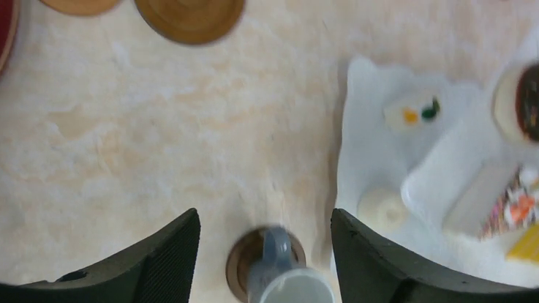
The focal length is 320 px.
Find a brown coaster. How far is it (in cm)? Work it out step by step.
Pixel: (192, 22)
Edges: (147, 22), (236, 22)
Size in the image = 236 - 147 = 89 px
True size ≈ 8.5 cm
Depth = focal length · true size / size in the image = 320 · 8.5 / 89 = 30.6 cm
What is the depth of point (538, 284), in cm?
28.2
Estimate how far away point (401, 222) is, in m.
0.36
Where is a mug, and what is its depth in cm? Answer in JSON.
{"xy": [291, 298], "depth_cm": 26.5}
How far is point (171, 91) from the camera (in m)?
0.31
